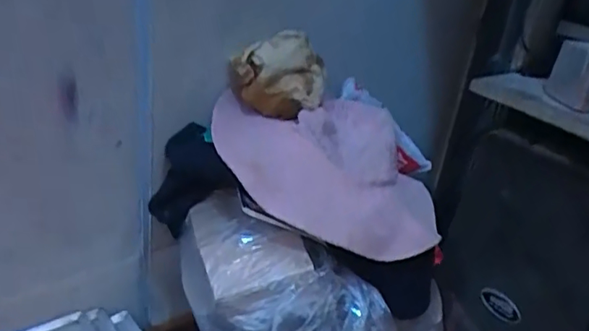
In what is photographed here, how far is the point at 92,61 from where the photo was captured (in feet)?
1.888

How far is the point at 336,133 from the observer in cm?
77.4

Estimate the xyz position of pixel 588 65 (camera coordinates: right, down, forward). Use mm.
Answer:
(362, -123, 693)

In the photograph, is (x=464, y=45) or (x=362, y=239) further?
(x=464, y=45)

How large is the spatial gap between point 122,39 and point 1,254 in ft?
1.288

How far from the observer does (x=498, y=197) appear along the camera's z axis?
0.819 metres

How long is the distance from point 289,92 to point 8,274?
43.5 cm

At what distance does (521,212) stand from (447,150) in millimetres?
362

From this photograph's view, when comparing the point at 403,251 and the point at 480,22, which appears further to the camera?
the point at 480,22

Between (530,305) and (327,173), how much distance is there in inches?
15.33

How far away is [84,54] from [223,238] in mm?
263

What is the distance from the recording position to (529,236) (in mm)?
806

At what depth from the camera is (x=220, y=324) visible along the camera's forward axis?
0.700 m

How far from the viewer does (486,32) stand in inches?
39.32

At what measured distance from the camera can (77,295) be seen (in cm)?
79.2

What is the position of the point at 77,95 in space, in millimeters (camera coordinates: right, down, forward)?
(-264, -86, 685)

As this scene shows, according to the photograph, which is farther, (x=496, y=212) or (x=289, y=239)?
(x=496, y=212)

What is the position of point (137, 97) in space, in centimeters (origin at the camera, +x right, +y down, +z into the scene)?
(-18.1, -7.8, 64.9)

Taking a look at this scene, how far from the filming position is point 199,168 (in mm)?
755

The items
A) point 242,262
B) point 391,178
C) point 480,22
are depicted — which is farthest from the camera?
point 480,22

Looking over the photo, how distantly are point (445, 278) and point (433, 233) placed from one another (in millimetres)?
215

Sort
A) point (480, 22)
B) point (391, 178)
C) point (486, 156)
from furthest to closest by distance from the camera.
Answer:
point (480, 22) > point (486, 156) > point (391, 178)

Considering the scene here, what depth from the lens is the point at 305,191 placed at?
66.2cm
